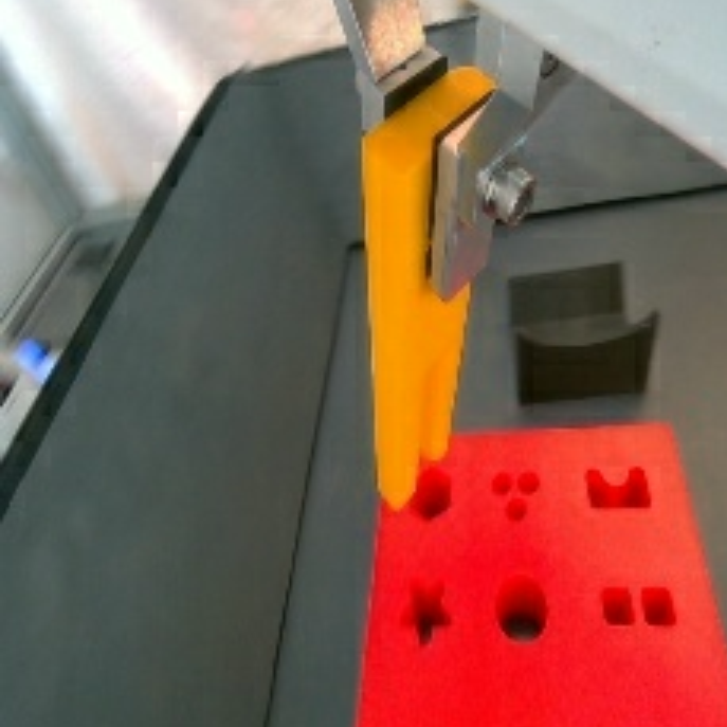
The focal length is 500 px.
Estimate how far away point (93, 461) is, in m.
0.369
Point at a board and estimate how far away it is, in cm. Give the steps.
Pixel: (557, 604)
Edge pixels: (373, 584), (709, 584)
Size in the image = 709 - 373 = 336 px
Actual size ≈ 22.8 cm
Depth = focal length · actual size / size in the image = 500 · 22.8 / 336 = 33.9 cm
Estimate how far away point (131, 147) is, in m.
0.979
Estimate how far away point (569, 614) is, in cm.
32.9
